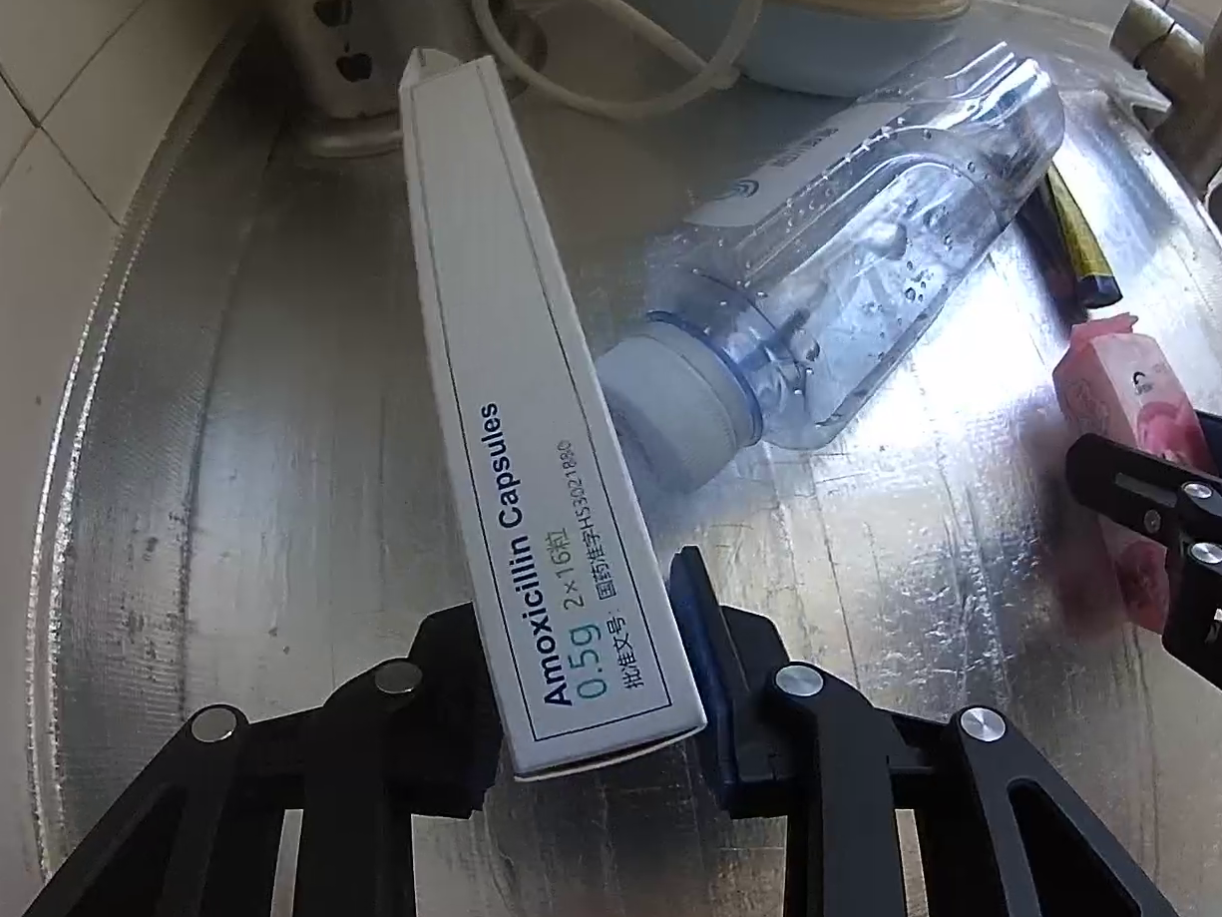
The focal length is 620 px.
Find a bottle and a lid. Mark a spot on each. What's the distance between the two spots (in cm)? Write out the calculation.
Bottle: pixel (788, 294), depth ~ 10.6 cm
Lid: pixel (671, 389), depth ~ 10.3 cm
Difference in the image plane ~ 2.8 cm
Depth difference = 10.6 - 10.3 = 0.3 cm
Straight-line distance = sqrt(difference in the image plane**2 + depth difference**2) = sqrt(2.8**2 + 0.3**2) = 2.8 cm
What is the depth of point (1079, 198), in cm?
18.0
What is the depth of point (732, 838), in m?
0.10
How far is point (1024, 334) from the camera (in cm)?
15.3
